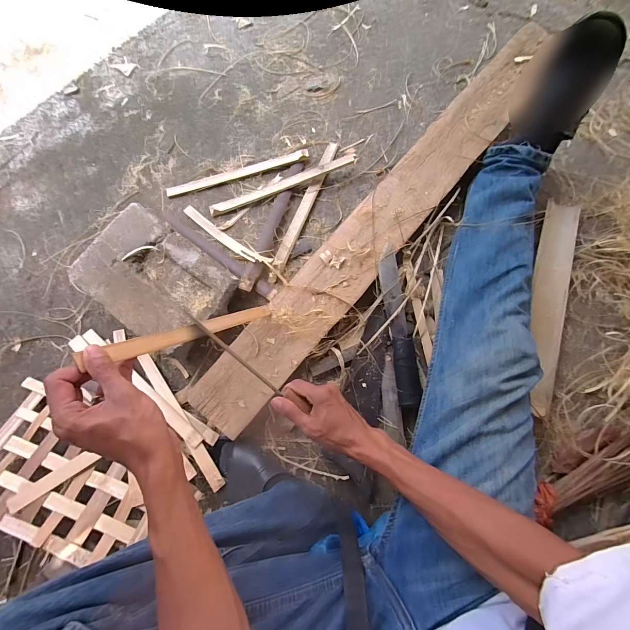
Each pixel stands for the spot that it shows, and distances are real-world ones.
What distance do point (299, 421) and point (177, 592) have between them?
0.690ft

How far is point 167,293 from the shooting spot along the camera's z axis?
0.600 meters

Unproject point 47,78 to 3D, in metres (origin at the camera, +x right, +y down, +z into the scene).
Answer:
(-0.695, -0.615, 0.822)

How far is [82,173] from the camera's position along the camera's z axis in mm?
764

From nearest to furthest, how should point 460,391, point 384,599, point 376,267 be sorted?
point 384,599, point 460,391, point 376,267

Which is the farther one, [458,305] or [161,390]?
[161,390]

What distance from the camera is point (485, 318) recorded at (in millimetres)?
518

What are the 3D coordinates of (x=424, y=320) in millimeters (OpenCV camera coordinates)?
(216, 12, 622)

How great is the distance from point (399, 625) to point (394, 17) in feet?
3.912

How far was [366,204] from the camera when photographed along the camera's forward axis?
0.658 m

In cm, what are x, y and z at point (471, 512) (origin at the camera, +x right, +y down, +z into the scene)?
(16.3, 20.5, 32.8)

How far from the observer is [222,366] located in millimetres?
604

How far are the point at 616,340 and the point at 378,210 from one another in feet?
1.707

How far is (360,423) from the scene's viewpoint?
426 millimetres

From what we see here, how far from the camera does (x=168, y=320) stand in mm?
589

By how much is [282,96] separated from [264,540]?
911 millimetres

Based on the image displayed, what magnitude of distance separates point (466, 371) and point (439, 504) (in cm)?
20.3

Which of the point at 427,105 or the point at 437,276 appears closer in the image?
the point at 437,276

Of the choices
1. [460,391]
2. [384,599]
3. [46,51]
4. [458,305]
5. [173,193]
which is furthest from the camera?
[46,51]

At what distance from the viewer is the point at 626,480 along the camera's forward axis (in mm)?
541

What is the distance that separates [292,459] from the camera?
0.614m

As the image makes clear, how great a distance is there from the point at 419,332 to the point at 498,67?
0.614 m

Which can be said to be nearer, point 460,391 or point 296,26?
point 460,391
